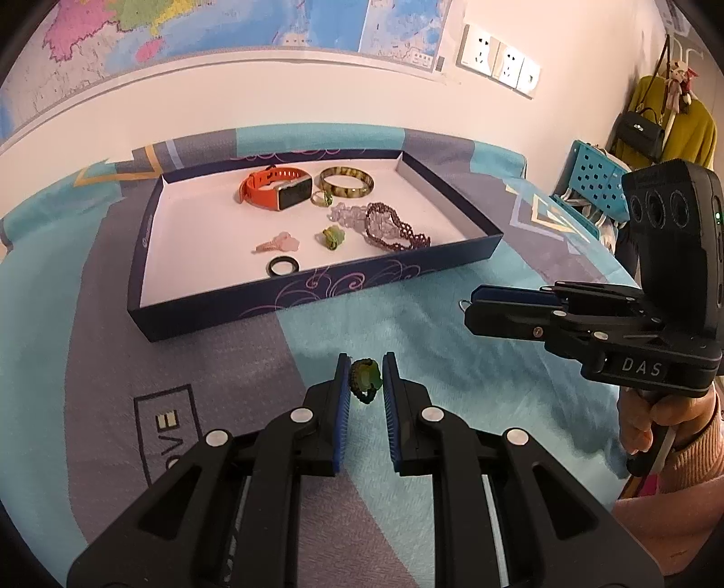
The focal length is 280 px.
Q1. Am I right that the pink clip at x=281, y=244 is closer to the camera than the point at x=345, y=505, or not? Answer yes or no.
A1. no

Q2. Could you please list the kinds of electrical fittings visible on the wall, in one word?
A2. Sockets

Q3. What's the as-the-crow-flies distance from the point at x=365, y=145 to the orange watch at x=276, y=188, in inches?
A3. about 8.3 inches

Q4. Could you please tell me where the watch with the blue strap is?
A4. The watch in the tray has an orange strap.

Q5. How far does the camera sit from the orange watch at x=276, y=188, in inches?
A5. about 8.7 inches

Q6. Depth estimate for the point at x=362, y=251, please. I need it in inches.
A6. about 8.7 inches

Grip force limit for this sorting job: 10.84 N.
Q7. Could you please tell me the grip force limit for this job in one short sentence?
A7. The grip force limit is 10.84 N.

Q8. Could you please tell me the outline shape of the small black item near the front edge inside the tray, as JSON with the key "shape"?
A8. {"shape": "round"}

